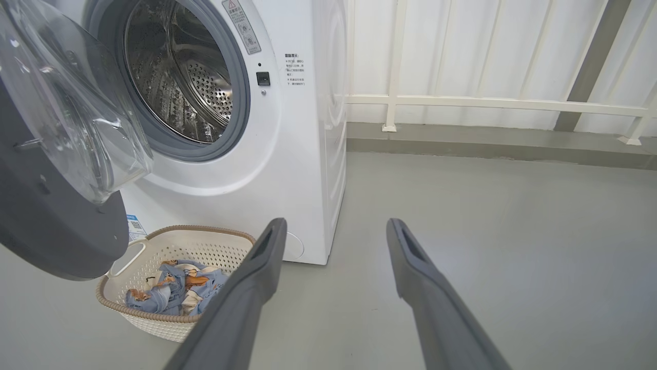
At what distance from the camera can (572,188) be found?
2.980 ft

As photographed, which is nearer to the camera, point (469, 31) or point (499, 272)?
point (499, 272)

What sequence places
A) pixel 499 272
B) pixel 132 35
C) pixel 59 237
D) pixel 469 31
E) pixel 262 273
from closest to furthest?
pixel 262 273
pixel 59 237
pixel 132 35
pixel 499 272
pixel 469 31

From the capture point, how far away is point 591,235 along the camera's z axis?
0.699 m

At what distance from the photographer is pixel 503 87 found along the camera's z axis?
1107 mm

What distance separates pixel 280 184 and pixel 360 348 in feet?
1.148

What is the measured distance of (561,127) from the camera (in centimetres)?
121.5

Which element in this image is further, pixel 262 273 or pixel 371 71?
pixel 371 71

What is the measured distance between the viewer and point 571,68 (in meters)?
1.019

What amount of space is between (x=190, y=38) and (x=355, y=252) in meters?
0.766

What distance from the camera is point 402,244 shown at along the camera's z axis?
90 mm

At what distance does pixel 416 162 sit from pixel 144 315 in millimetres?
1056

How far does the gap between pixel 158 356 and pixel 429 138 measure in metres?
1.211

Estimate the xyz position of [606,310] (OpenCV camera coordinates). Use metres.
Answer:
(0.605, 0.273, 0.509)

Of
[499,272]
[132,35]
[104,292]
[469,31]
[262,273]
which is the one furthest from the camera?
[469,31]

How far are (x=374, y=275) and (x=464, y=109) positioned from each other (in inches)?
42.01

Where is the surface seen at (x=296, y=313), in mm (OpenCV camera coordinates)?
(-63, 279, 547)

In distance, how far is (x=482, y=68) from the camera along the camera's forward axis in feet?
3.588

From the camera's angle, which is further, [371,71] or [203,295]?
[371,71]

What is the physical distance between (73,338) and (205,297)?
11.25 inches

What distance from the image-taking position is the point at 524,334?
485 millimetres

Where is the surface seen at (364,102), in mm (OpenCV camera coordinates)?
(179, -377, 1186)

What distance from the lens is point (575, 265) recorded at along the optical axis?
61.5cm
